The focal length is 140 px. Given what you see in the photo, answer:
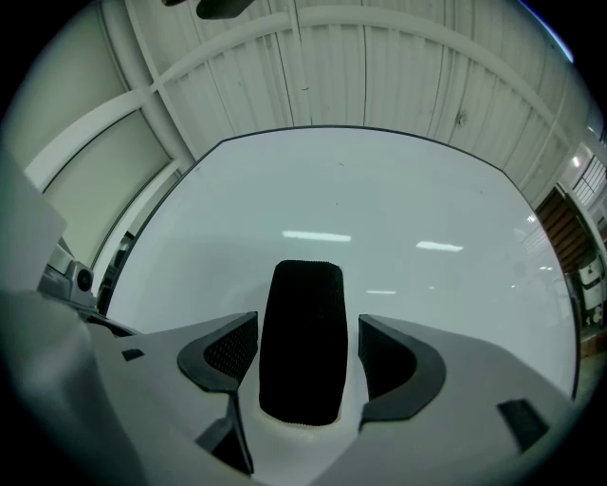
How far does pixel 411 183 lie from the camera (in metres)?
0.202

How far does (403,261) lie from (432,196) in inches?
5.92

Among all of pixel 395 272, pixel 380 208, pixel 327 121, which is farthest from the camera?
pixel 327 121

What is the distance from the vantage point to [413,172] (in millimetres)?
221

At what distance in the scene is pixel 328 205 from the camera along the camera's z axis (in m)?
0.187

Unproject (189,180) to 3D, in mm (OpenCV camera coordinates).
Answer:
(-287, -149, 283)

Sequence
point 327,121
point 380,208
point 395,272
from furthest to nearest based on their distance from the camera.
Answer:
point 327,121 > point 380,208 > point 395,272

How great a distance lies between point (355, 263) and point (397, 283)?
4.6cm

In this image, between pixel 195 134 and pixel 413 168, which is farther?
pixel 195 134

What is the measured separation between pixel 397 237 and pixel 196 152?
2.229m

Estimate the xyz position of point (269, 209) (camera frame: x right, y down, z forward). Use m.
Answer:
(-0.049, -0.044, 0.192)

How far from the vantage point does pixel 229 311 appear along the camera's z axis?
0.130 m

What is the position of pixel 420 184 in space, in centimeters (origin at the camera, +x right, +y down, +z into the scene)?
(20.1, -9.8, 20.1)

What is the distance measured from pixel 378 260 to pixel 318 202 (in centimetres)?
10.8

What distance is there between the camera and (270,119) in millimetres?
1120

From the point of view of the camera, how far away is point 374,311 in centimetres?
11.1

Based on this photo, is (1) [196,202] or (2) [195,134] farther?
(2) [195,134]

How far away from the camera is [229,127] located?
1180mm

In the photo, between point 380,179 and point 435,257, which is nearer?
point 435,257

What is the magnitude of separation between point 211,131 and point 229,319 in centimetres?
196.0

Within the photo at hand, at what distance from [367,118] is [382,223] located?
1.638 metres

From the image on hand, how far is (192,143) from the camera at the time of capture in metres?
1.301

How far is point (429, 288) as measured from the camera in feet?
0.371
